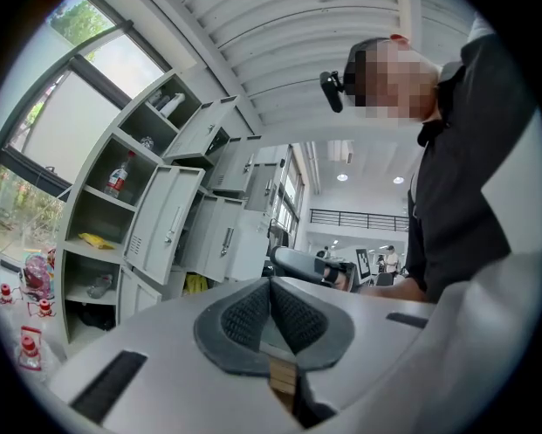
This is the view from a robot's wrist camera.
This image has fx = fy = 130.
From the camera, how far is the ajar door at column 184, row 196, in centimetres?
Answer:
40.8 centimetres or so.
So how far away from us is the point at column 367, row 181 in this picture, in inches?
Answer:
208.4 inches.
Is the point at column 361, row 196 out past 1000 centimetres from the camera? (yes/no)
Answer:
no
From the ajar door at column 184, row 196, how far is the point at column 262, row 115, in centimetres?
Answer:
Roughly 191.1 centimetres.
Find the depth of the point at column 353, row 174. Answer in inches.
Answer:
204.3 inches or so.
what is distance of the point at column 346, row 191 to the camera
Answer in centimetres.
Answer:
Its depth is about 621.8 centimetres.
